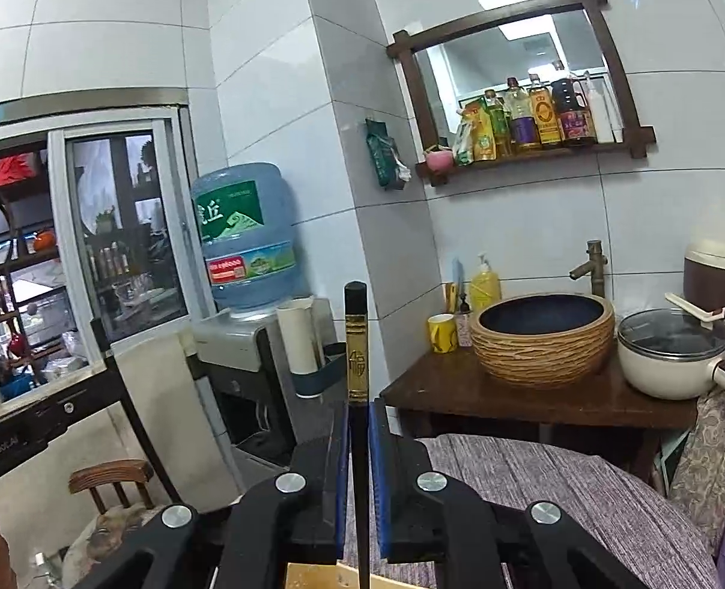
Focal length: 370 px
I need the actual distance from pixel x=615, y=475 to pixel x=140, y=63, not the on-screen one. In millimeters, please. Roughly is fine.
1606 mm

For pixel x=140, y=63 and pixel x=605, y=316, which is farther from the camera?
Pixel x=140, y=63

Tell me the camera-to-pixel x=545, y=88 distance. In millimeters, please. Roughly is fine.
825 mm

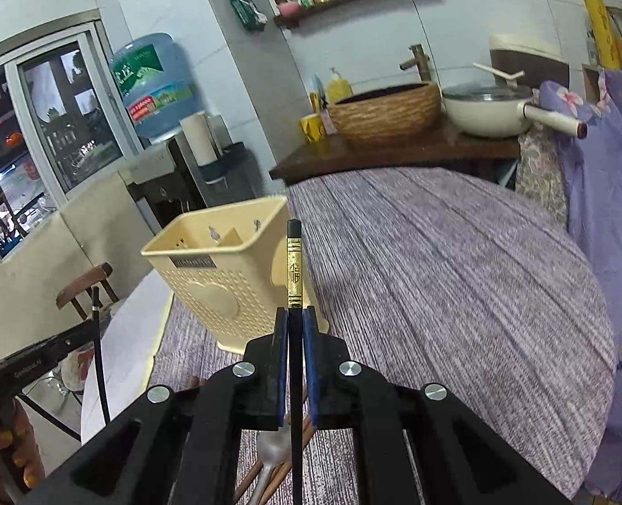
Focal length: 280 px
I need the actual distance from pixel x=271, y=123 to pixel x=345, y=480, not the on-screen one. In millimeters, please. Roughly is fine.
1015 mm

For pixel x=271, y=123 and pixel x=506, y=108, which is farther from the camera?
Pixel x=271, y=123

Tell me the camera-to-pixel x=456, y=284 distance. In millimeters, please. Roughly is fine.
282 mm

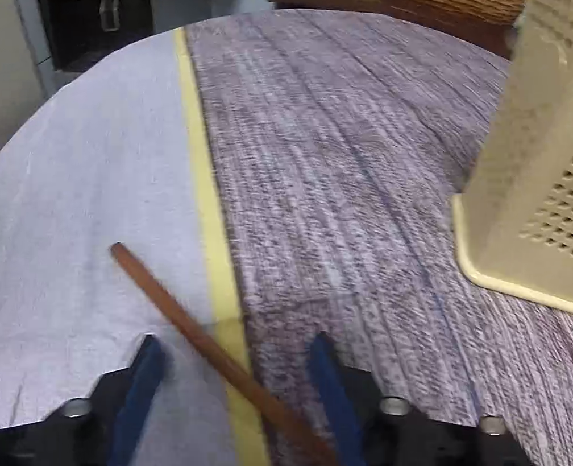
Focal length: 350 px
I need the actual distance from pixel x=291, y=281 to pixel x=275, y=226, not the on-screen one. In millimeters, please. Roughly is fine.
31 mm

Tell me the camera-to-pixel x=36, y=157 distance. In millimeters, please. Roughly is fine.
186 mm

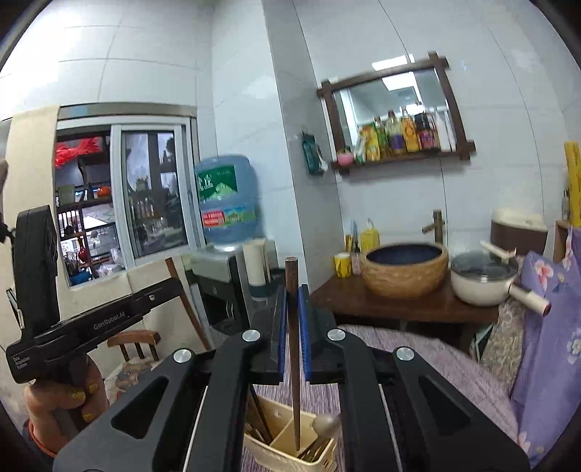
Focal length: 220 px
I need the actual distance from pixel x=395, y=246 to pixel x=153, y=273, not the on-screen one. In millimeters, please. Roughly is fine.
1142 mm

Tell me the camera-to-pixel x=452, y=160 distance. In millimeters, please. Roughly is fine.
814 mm

